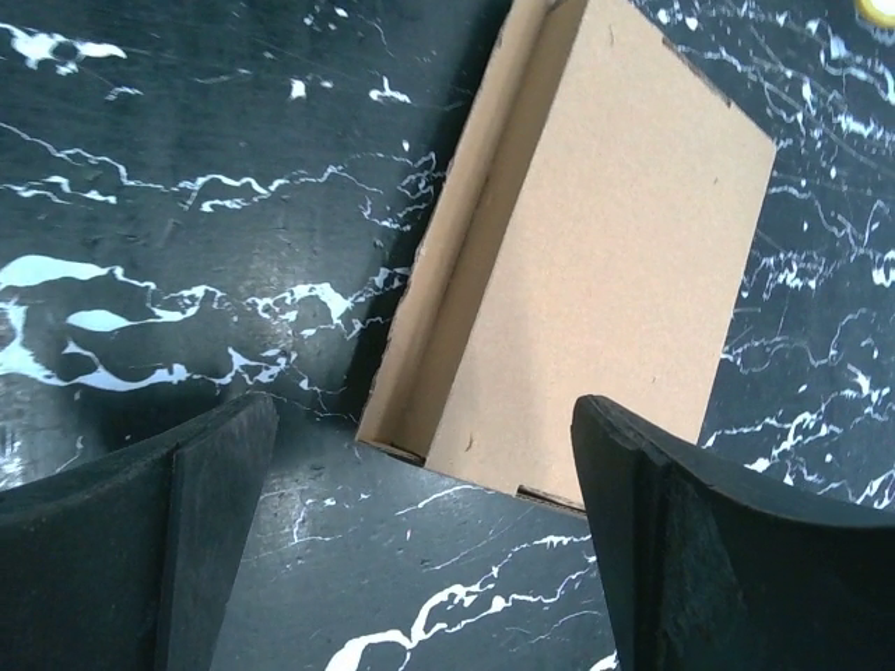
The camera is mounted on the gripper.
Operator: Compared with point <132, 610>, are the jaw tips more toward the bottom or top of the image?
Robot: The jaw tips are nearer the top of the image than point <132, 610>.
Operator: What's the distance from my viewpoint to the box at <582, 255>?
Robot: 211 mm, roughly.
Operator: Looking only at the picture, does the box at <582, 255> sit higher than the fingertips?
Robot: Yes.
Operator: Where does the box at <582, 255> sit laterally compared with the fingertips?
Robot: My estimate is 61 mm right.
